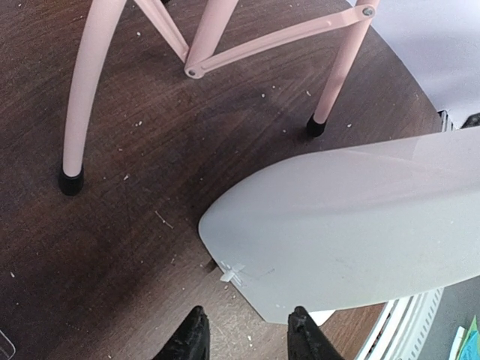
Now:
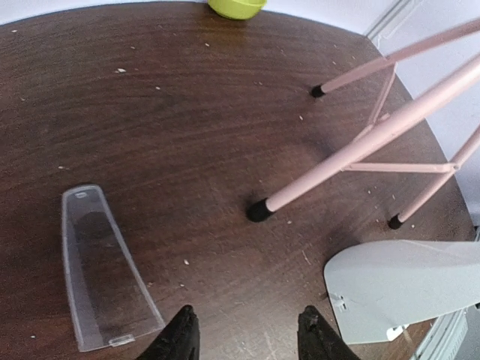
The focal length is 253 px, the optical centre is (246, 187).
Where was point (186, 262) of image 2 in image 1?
[12, 274]
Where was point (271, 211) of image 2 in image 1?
[73, 176]
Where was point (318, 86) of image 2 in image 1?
out of view
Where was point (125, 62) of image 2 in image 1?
out of view
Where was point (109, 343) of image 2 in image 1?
out of view
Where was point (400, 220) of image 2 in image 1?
[319, 120]
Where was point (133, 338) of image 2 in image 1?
out of view
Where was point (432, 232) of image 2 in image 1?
[381, 127]
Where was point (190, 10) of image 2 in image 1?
out of view
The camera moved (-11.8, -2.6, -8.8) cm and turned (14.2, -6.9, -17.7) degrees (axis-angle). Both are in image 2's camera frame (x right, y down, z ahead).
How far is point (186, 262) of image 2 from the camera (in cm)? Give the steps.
Match in image 1: (12, 274)
Lens distortion: too large to triangulate
Estimated depth ≈ 21.7 cm
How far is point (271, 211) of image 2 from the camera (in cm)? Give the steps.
Match in image 1: (73, 176)
Lens distortion: too large to triangulate
Estimated depth ≈ 24.3 cm
